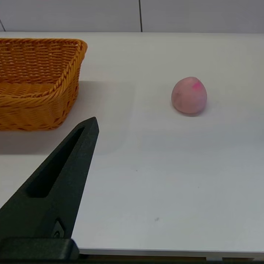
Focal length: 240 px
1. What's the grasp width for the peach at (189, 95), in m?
approximately 0.058 m
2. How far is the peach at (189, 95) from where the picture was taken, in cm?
approximately 37.3 cm
